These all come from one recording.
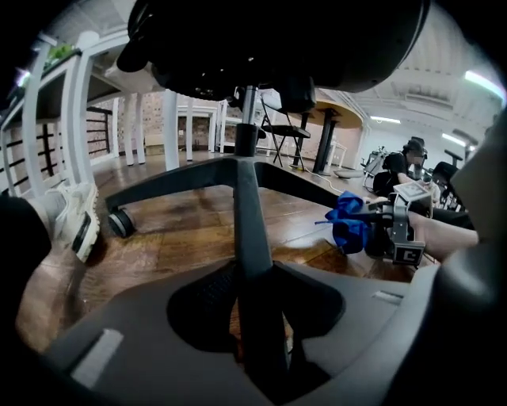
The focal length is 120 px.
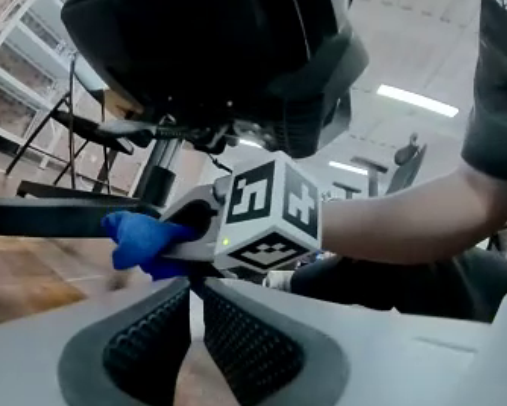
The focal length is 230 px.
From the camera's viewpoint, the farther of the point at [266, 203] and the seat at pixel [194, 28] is the seat at pixel [194, 28].
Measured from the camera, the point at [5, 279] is 19.1 centimetres away.
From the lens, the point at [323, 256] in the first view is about 23.7 centimetres away.
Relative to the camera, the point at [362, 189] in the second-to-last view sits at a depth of 102.5 centimetres.
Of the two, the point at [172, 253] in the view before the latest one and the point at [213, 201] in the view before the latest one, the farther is the point at [213, 201] in the view before the latest one.
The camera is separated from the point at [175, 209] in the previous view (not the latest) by 33.1 centimetres.
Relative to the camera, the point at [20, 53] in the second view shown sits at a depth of 122.1 centimetres.
